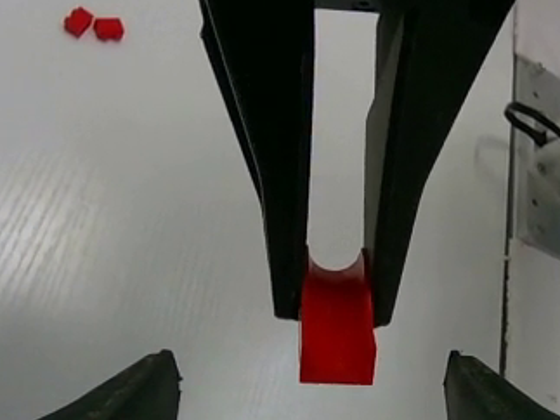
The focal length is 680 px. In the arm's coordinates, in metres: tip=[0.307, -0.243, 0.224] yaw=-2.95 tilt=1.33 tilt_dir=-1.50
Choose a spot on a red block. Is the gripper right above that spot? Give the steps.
Red block: pixel (335, 315)
Going straight down, the gripper lands at: (308, 373)
Error right in the image ≈ 0.002 m
Error up in the image ≈ 0.012 m
Image right, in the arm's axes = (cos(yaw), sin(yaw)) = (cos(-2.95), sin(-2.95)) = (-0.982, -0.190)
Image up, in the arm's axes = (-sin(yaw), cos(yaw)) = (0.190, -0.982)
Move = error right · image right + error up · image up = 0.002 · (-0.982, -0.190) + 0.012 · (0.190, -0.982) = (0.000, -0.012) m
Target = tip + move = (0.307, -0.243) + (0.000, -0.012) = (0.307, -0.255) m
Distance to move = √(0.000² + (-0.012)²) = 0.012 m
Lined up (within 0.02 m)? 0.012 < 0.02, so yes
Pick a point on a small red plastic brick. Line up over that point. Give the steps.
Small red plastic brick: pixel (77, 23)
Going straight down, the gripper lands at: (308, 373)
Error right in the image ≈ -0.063 m
Error up in the image ≈ 0.269 m
Image right, in the arm's axes = (cos(yaw), sin(yaw)) = (cos(-2.95), sin(-2.95)) = (-0.982, -0.190)
Image up, in the arm's axes = (-sin(yaw), cos(yaw)) = (0.190, -0.982)
Move = error right · image right + error up · image up = -0.063 · (-0.982, -0.190) + 0.269 · (0.190, -0.982) = (0.113, -0.252) m
Target = tip + move = (0.307, -0.243) + (0.113, -0.252) = (0.420, -0.495) m
Distance to move = √(0.113² + (-0.252)²) = 0.276 m
Lined up before moving (within 0.02 m)? 0.276 ≥ 0.02, so no
